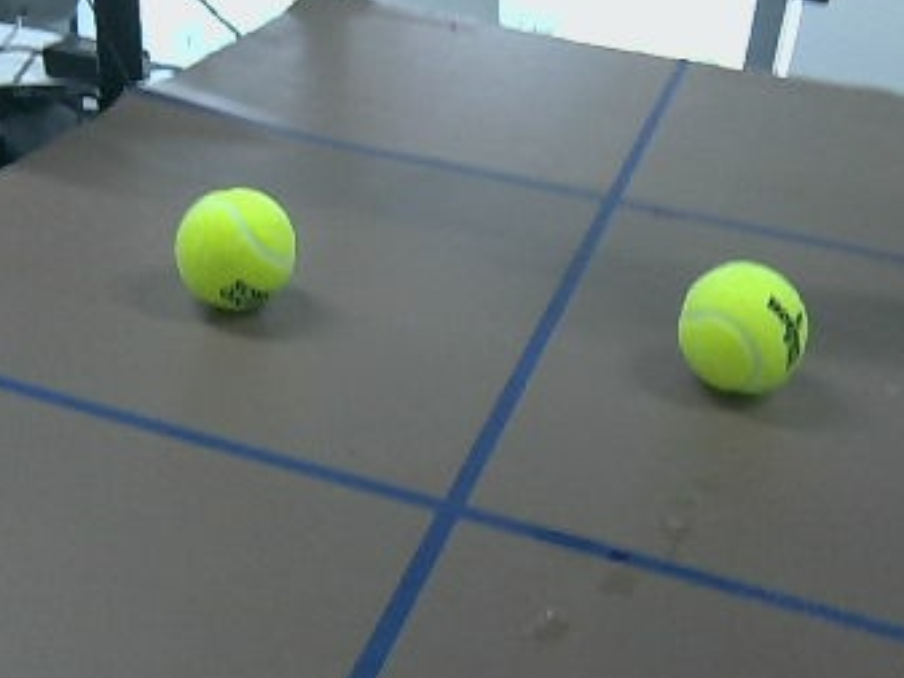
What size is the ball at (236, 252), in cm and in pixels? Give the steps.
Real size ≈ 7.4 cm
Opposite edges: (236, 188), (236, 312)
Apparent size = 312 − 188 = 124 px
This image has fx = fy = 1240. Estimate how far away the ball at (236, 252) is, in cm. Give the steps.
Depth = focal length × real size ÷ apparent size = 1240 × 7.4 ÷ 124 = 74.0 cm
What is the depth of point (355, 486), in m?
0.634
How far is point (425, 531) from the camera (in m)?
0.607
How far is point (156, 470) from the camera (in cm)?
64.7
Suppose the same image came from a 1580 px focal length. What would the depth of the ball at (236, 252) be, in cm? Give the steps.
Depth = focal length × real size ÷ apparent size = 1580 × 7.4 ÷ 124 = 94.3 cm
